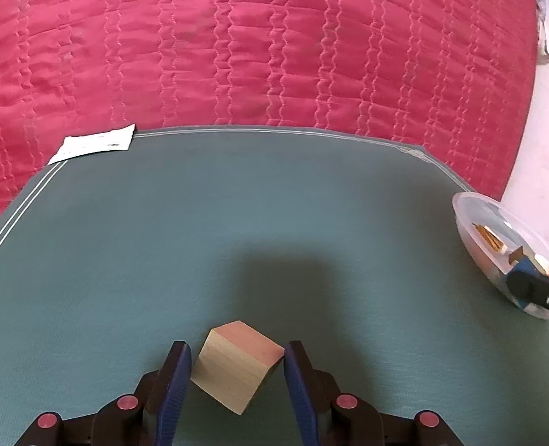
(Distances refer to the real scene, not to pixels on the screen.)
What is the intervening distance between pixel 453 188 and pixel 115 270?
0.522 metres

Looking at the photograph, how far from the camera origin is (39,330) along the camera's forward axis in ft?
0.440

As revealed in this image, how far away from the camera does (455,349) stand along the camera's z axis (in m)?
0.168

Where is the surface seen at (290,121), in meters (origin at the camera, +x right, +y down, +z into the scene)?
(0.036, -0.205, 0.548)

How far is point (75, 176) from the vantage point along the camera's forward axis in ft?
1.053

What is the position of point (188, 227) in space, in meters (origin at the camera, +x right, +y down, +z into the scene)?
(-0.076, 0.003, 0.245)

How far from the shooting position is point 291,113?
0.540m

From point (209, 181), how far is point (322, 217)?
0.134 m

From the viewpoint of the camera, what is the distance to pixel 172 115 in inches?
19.07

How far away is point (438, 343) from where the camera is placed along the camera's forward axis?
17.1 cm

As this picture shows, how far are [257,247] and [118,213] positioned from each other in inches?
5.80

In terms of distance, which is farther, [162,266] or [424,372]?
[162,266]

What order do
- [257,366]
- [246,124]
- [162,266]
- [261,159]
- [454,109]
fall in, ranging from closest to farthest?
1. [257,366]
2. [162,266]
3. [261,159]
4. [246,124]
5. [454,109]

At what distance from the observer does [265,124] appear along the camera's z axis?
1.768ft

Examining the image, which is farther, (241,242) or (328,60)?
(328,60)

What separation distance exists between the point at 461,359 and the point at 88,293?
0.283 meters

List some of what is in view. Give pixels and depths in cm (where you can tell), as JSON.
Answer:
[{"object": "teal table", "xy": [191, 226], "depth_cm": 24.7}, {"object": "bowl", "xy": [467, 213]}, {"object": "pale wooden cube", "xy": [235, 367], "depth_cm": 10.2}, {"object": "white paper slip", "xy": [96, 144], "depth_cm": 40.0}, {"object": "pink quilted bed", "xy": [238, 43], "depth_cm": 44.6}]

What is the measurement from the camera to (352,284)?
21.2cm
